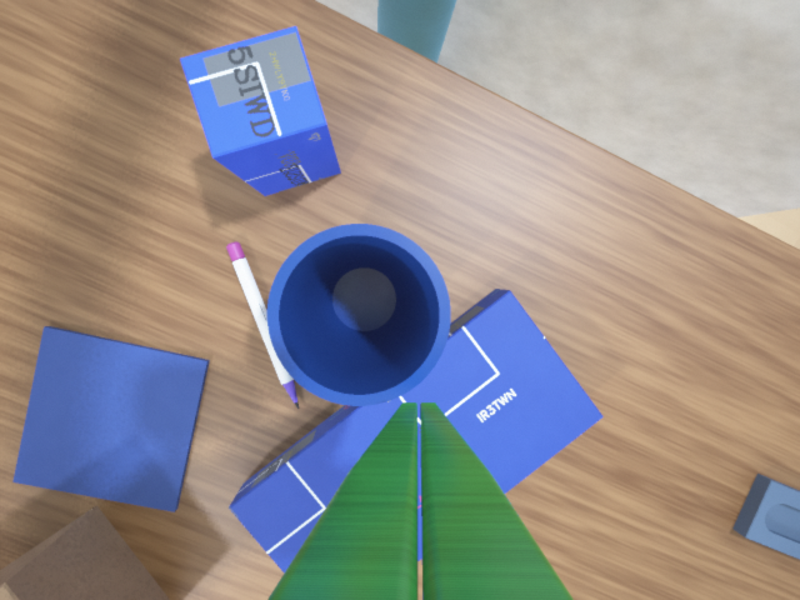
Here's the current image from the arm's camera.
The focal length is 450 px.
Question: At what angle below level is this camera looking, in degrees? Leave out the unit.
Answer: 85

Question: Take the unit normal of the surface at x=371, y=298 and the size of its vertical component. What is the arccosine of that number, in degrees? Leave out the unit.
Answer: 0

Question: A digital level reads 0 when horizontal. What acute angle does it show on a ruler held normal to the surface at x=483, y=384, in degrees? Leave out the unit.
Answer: 90

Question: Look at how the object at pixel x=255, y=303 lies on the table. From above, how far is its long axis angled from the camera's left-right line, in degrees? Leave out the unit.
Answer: 69

